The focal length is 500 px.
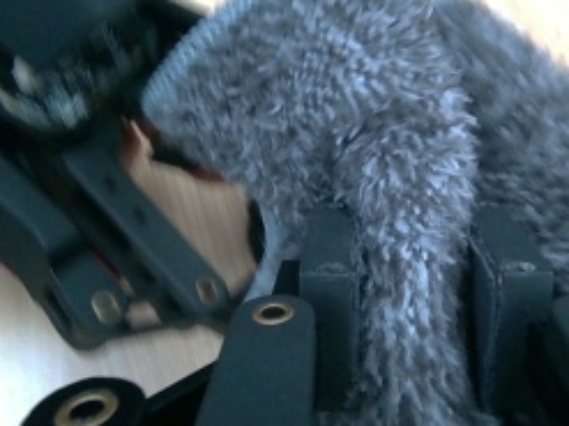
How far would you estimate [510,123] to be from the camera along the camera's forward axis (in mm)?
107

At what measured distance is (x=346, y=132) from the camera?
10.1cm

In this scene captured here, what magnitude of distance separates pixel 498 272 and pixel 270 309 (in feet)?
0.113

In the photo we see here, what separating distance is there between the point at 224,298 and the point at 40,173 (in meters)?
0.051

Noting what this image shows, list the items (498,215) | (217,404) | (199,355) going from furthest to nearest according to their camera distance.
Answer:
(199,355)
(498,215)
(217,404)

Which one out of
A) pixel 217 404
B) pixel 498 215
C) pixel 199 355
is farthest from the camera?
pixel 199 355

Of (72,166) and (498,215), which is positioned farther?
(72,166)

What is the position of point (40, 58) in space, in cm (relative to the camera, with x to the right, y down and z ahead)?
(-4.7, -3.1, 10.6)

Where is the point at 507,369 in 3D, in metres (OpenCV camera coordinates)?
(0.035, 0.024, 0.074)

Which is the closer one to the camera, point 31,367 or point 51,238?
point 51,238

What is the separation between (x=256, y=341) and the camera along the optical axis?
66 millimetres

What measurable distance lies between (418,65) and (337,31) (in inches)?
0.73

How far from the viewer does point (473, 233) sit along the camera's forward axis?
0.087 m

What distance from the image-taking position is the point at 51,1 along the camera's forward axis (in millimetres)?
97

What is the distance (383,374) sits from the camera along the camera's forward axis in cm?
7.8

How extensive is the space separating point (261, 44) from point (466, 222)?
5.9 cm

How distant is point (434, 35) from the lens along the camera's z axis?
10.4cm

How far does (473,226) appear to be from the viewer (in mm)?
87

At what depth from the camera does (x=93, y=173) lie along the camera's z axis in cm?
12.4

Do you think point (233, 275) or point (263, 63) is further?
point (233, 275)

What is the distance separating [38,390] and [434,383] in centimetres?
18.5

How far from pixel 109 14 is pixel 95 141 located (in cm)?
3.7

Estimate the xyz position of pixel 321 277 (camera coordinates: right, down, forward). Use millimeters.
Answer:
(6, 10, 76)
